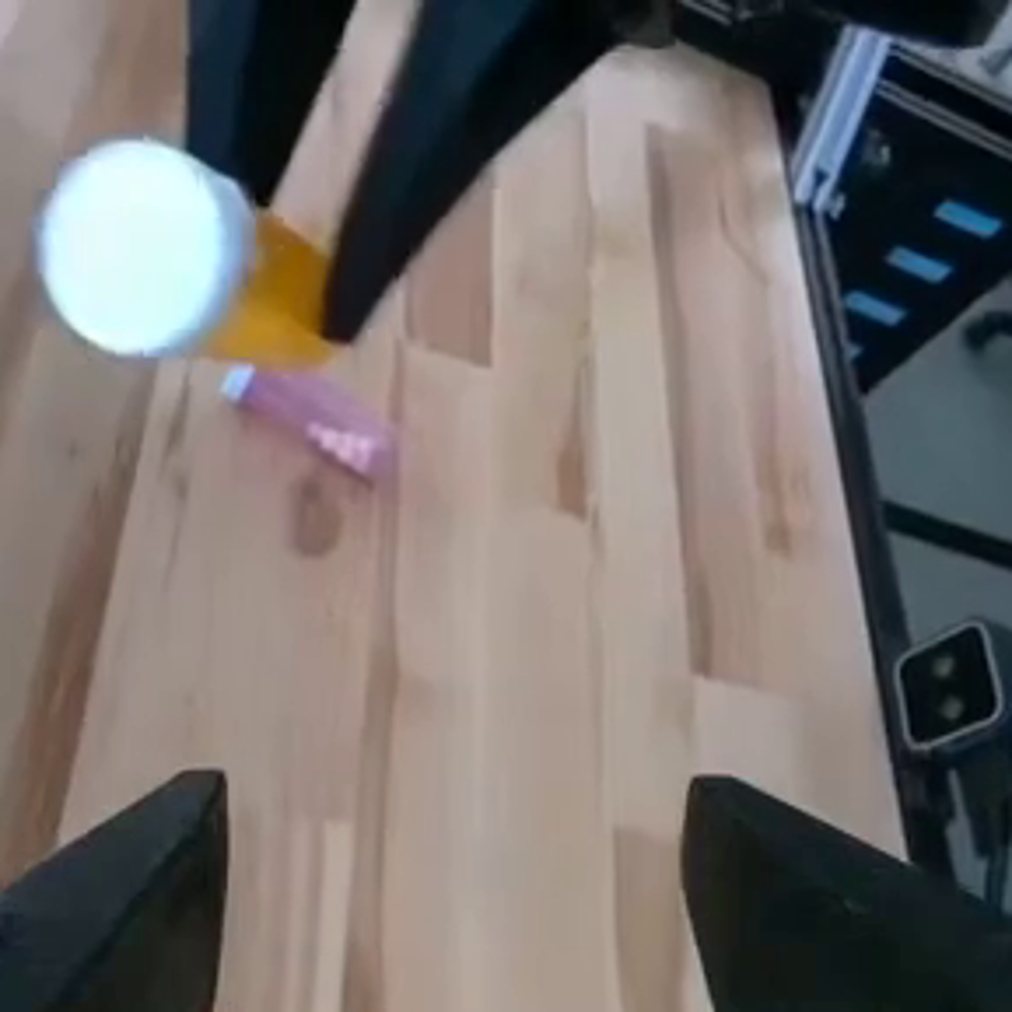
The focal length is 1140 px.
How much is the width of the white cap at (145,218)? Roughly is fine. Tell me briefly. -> Measured across, the white cap at (145,218) comes to 3 cm.
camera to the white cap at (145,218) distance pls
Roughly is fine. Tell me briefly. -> Measured from the camera, the white cap at (145,218) is 14 cm away.
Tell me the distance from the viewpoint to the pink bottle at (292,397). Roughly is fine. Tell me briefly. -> The distance from the camera to the pink bottle at (292,397) is 42 cm.
